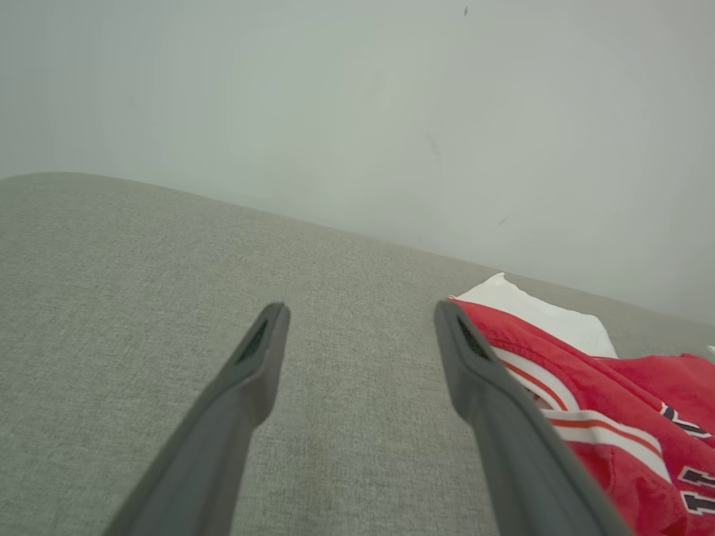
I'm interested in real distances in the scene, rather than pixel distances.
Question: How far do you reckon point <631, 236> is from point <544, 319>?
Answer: 42.5 cm

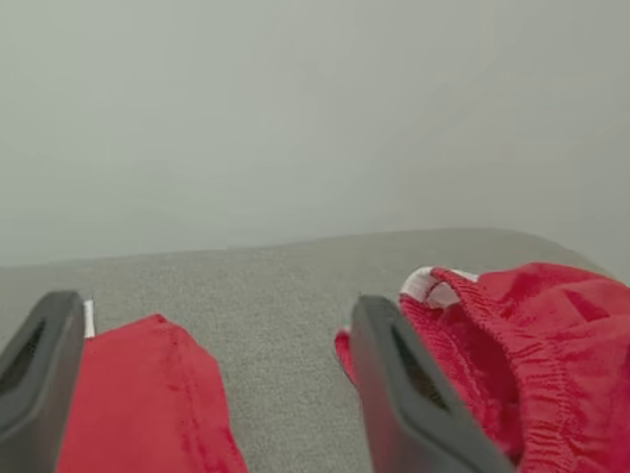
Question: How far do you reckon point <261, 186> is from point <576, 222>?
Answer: 33.6 cm

